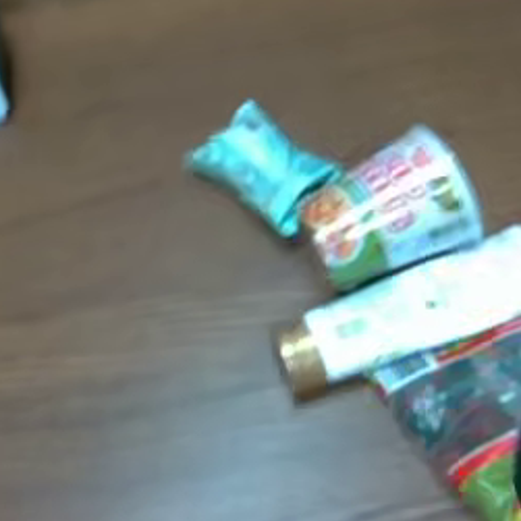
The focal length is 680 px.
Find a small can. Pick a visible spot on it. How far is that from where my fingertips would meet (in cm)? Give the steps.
Where the fingertips would meet: pixel (185, 429), depth ≈ 9.5 cm
Small can: pixel (393, 214), depth ≈ 46.0 cm
Ahead = object depth − fingertip depth = 46.0 − 9.5 = 36.5 cm
Right of the fingertips ≈ 14.1 cm
Down from the fingertips ≈ -1.2 cm
Total distance = √(ahead² + right² + down²) = √(36.5² + 14.1² + (-1.2)²) = 39.1 cm
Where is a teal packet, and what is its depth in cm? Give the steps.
Position in the image: (250, 160)
Opposite edges: (239, 197), (285, 135)
Size in the image = √((285 − 239)² + (197 − 135)²) = 77 px
Physical size ≈ 6.5 cm
Depth = focal length × physical size / size in the image = 680 × 6.5 / 77 = 57.4 cm
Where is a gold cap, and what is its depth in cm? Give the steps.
Position in the image: (297, 349)
Opposite edges: (287, 328), (314, 396)
Size in the image = √((314 − 287)² + (396 − 328)²) = 73 px
Physical size ≈ 5.0 cm
Depth = focal length × physical size / size in the image = 680 × 5.0 / 73 = 46.6 cm
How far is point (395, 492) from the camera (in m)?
0.433
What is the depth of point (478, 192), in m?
0.538
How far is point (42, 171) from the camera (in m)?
0.622
